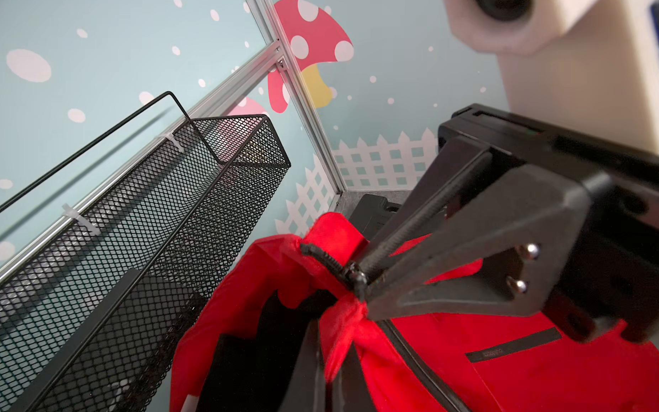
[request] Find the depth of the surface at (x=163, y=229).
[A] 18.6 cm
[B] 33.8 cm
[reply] B
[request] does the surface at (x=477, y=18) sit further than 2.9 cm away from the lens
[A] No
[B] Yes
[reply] B
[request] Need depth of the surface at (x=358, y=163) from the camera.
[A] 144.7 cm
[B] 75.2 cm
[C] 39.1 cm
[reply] B
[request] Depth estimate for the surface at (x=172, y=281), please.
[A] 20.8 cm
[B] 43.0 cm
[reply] A
